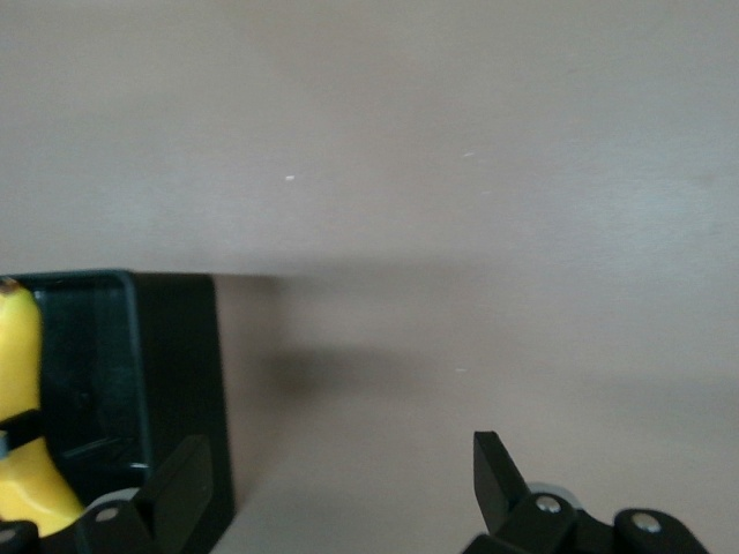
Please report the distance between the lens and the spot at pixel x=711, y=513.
Approx. 29.2 centimeters
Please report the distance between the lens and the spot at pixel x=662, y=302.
Approx. 28.9 centimeters
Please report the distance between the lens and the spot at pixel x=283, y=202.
Approx. 35.3 centimeters
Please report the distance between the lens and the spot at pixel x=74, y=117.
Approx. 39.9 centimeters
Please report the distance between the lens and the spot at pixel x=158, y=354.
Approx. 28.2 centimeters
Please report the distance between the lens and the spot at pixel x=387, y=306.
Approx. 33.8 centimeters
